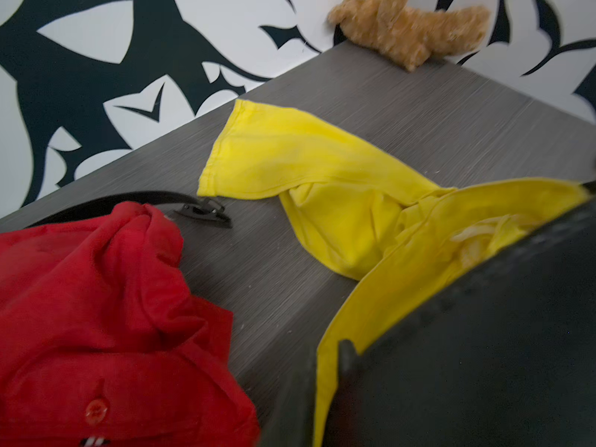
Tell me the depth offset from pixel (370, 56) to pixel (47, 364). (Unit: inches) Around -15.1 inches.
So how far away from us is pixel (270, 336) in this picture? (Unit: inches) Around 11.0 inches.
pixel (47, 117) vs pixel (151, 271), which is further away Pixel (47, 117).
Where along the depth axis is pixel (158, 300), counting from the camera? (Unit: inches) Around 9.0 inches.
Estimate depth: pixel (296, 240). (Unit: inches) Around 13.2 inches.
